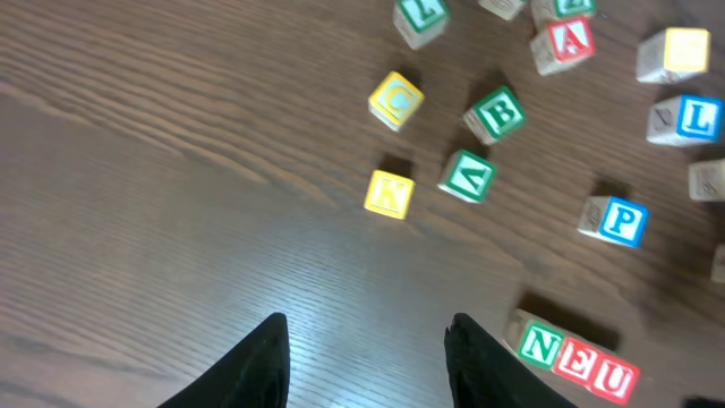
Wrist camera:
### After going 44 centimeters forward, am I still short of the wooden cube located at (562, 45)? Yes or no?
no

### Align with the wooden cube located at (562, 45): left or right?
Aligning the TCP with the wooden cube located at (562, 45) requires a shift to the right.

### Find the gripper displacement, left-right and up-down in the camera view, that aligns it with the block located at (397, 98).
The gripper is lined up with the block located at (397, 98) once it moves 2.4 centimeters to the right and 2.3 centimeters up.

### Could you estimate how far the yellow-topped cube located at (391, 187) is from the fingertips of the gripper?
The yellow-topped cube located at (391, 187) lies roughly 18.5 centimeters from the fingertips.

